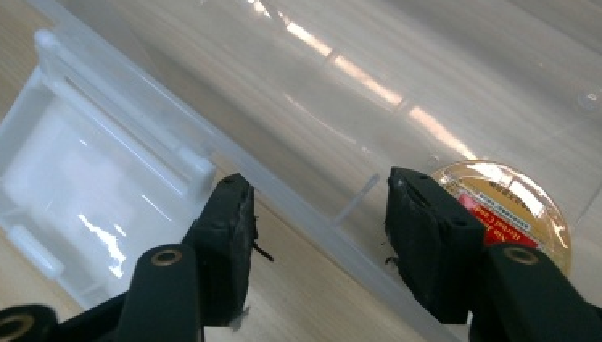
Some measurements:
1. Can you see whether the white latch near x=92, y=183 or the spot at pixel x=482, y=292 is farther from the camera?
the white latch near x=92, y=183
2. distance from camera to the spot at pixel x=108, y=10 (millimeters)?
207 millimeters
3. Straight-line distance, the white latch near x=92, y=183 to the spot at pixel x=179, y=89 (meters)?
0.067 meters
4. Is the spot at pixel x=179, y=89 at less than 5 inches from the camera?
no
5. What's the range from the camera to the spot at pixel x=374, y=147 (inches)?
7.2 inches
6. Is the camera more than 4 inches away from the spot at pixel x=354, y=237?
yes
